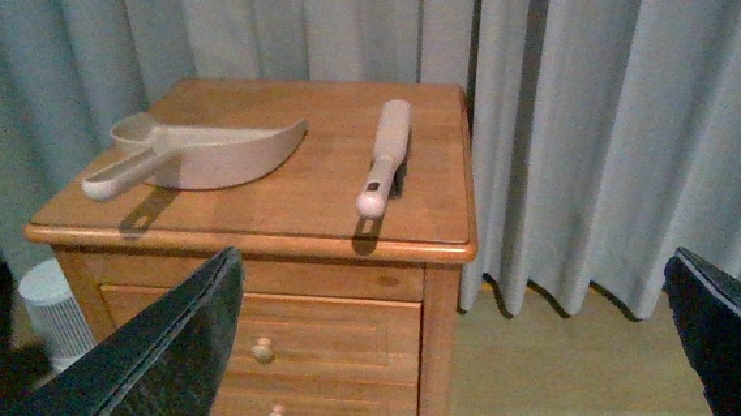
Prompt: Along the approach direction, how far is the handle at (116, 178) past the fingertips (centimetres)? Digits only.
Response: 30.7

Prompt: State the lateral offset of the handle at (116, 178) with respect to the gripper tips. Report lengths in centimetres.
Response: left 26.8

